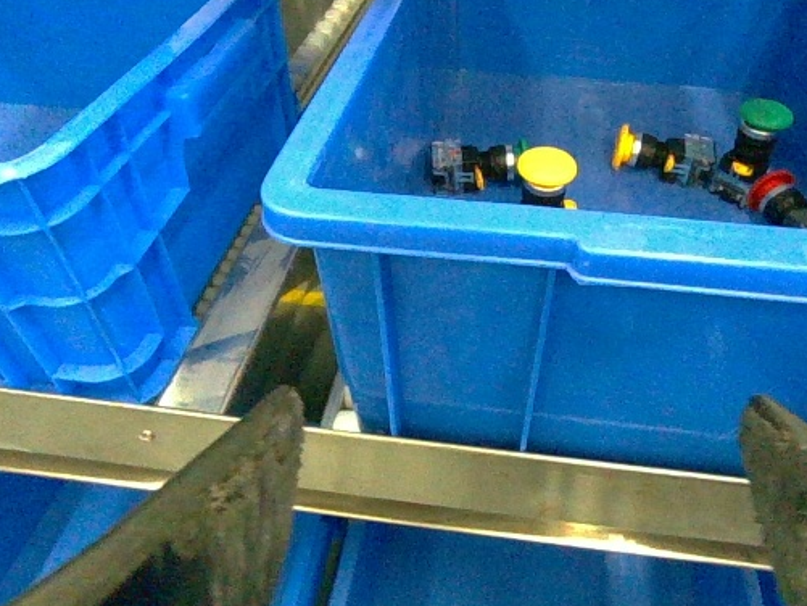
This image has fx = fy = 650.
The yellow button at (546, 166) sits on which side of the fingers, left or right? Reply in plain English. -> That's right.
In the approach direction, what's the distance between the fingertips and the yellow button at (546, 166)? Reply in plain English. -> 330 millimetres ahead.
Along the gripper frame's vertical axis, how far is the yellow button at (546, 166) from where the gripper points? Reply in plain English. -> The gripper should go 86 millimetres down.
